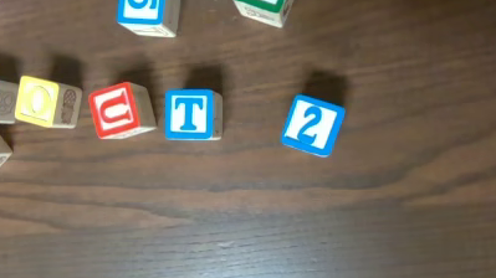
How wide is the red-edged block at <121, 108>, for grasping purposes, in mm? Tell me briefly. 38 millimeters, roughly.
